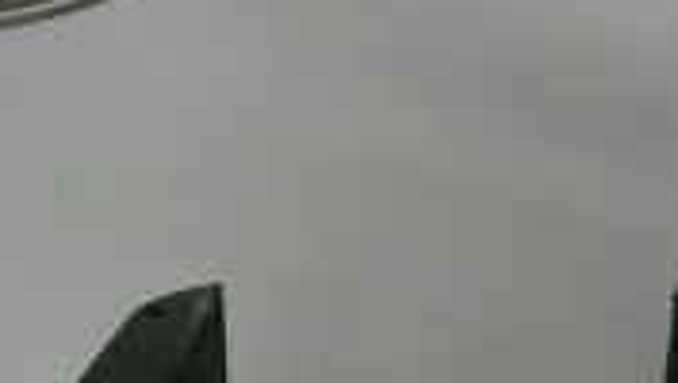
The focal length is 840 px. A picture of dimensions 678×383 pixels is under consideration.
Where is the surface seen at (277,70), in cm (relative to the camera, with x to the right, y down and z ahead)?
(-1.2, -2.3, 16.7)

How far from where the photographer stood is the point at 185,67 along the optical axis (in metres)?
0.17

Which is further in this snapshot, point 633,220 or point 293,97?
point 293,97

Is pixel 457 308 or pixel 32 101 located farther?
pixel 32 101

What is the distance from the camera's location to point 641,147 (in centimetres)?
14.8

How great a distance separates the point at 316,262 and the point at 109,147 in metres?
0.05

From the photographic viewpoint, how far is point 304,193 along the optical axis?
14.9cm

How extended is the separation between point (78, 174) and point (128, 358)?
0.09 meters

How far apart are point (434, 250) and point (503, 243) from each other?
1.2cm

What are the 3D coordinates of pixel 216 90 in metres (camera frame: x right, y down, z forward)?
(-0.023, -0.019, 0.166)

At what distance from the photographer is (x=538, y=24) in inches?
6.59

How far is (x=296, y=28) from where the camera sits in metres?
0.17

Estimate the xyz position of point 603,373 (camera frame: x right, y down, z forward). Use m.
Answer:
(0.040, 0.028, 0.123)

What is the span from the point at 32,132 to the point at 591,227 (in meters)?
0.11

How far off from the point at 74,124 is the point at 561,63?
0.09 meters

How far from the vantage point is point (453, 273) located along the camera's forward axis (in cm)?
13.6

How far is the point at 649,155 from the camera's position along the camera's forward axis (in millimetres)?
146

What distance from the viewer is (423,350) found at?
12.9 cm

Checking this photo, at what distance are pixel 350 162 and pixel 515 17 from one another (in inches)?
1.86

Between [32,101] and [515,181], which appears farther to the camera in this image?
[32,101]

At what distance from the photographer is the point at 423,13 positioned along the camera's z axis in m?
0.17
